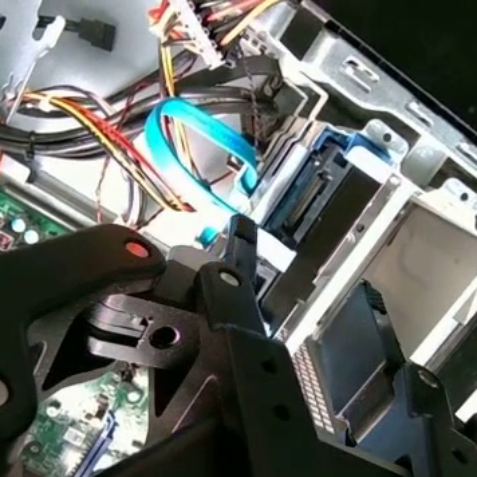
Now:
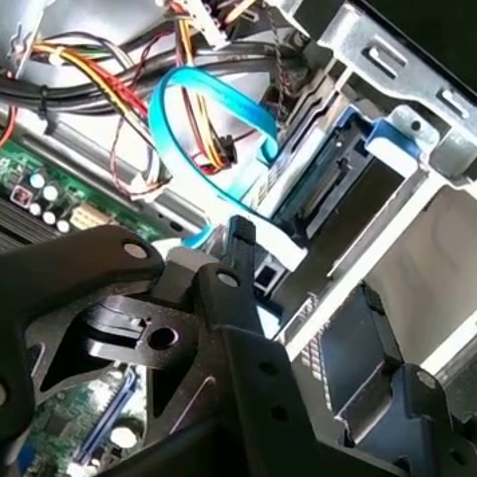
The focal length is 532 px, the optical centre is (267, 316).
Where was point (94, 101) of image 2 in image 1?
[80, 145]
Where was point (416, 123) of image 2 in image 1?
[387, 135]
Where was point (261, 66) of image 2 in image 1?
[238, 108]
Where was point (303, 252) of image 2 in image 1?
[293, 255]
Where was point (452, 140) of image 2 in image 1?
[418, 153]
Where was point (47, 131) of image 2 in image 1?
[29, 180]
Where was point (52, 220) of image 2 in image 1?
hidden
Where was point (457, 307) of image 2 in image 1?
[431, 318]
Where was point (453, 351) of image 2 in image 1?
[435, 346]
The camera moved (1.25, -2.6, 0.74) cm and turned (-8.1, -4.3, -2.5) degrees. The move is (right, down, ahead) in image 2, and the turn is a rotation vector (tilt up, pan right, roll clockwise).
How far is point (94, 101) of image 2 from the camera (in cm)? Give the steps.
Same point in image 1: (80, 145)
Lens distortion: small
Without the rotation = (80, 145) rotated by (8.1, 4.3, 2.5) degrees = (124, 55)
Shift in y = 55 − 101 = -46 px
Pixels from centre = 55 − 316 = -261 px
Depth = (focal length × move down − pixels from centre × move ahead) / shift = (532 × (-2.6) − (-261) × 0.74) / (-46) = (-1383.2 − (-193.14)) / (-46) = -1190.06 / (-46) = 25.9 cm
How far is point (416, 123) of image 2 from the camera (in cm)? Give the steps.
Same point in image 1: (387, 135)
Lens distortion: small
Without the rotation = (387, 135) rotated by (8.1, 4.3, 2.5) degrees = (449, 48)
Shift in y = 48 − 123 = -75 px
Pixels from centre = 48 − 316 = -268 px
Depth = (focal length × move down − pixels from centre × move ahead) / shift = (532 × (-2.6) − (-268) × 0.74) / (-75) = (-1383.2 − (-198.32)) / (-75) = -1184.88 / (-75) = 15.8 cm
